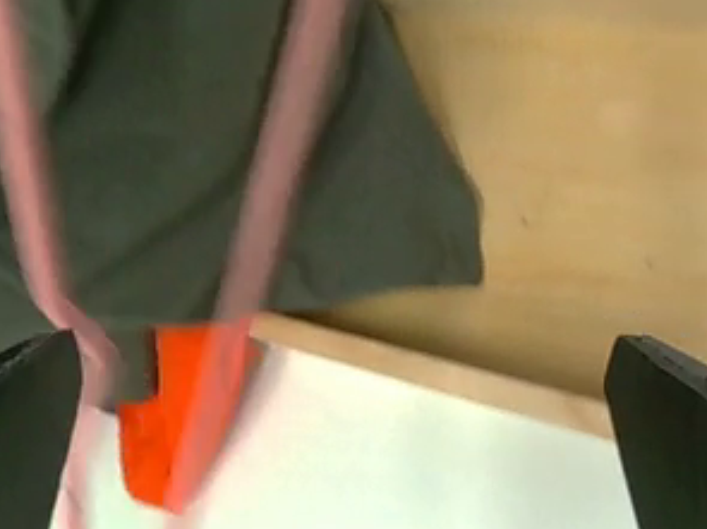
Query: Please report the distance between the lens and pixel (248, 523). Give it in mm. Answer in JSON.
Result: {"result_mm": 589}
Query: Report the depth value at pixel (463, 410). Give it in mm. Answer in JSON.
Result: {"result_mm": 526}
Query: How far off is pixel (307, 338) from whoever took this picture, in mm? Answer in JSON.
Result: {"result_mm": 486}
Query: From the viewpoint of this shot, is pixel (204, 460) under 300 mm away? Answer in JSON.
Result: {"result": false}
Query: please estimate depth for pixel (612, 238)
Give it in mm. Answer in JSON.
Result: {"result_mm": 468}
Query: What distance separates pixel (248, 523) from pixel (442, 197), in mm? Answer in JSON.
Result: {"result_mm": 256}
